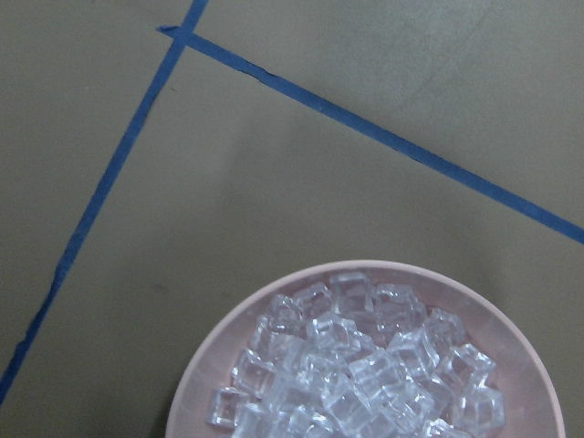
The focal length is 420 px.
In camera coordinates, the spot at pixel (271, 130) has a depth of 0.31 metres.
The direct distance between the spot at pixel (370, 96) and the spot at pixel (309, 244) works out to 0.12 metres.
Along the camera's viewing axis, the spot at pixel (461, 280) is 0.31 metres out.
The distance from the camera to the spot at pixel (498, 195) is 0.31 metres.
